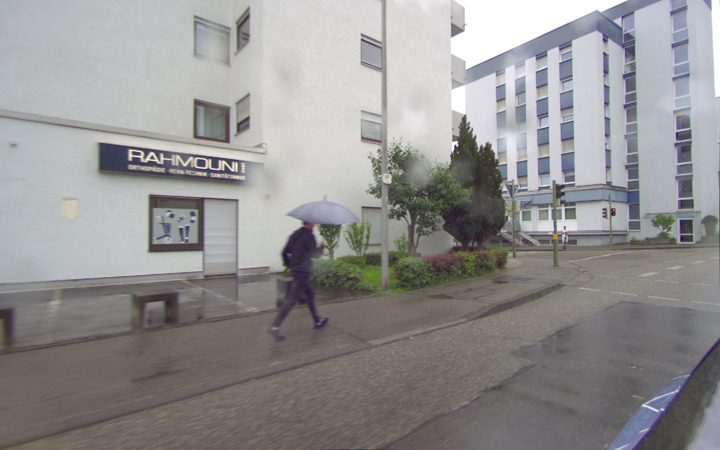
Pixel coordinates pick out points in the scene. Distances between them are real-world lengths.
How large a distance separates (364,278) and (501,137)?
117ft

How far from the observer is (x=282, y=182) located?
452 inches

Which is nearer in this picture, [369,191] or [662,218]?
[369,191]

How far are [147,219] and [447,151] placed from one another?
12.2 m

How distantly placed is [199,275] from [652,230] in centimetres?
3839

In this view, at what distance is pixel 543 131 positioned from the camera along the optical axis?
35.9 metres

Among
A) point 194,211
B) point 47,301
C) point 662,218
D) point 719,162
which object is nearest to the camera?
point 47,301

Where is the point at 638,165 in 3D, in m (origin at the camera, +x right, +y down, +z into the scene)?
(26.00, -4.86, 34.23)

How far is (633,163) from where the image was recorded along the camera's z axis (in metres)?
34.3

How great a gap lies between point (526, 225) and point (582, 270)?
87.6ft

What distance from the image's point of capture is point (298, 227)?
16.5ft

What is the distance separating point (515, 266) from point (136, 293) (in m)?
11.5

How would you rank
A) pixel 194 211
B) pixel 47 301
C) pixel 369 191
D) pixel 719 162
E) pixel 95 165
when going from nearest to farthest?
pixel 47 301 < pixel 95 165 < pixel 194 211 < pixel 369 191 < pixel 719 162

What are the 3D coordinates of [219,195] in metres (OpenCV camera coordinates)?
(-3.72, -0.65, 10.24)

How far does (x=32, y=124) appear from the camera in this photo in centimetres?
779

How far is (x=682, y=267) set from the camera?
12.7 m

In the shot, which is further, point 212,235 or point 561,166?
point 561,166

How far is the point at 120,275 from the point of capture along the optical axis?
8.72m

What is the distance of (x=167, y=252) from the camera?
9.37 m

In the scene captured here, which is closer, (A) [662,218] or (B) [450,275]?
(B) [450,275]

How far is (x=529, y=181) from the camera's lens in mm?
36924

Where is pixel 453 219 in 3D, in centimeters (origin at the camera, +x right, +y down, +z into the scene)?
(352, -2, 1338)

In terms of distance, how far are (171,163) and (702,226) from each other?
39072 mm
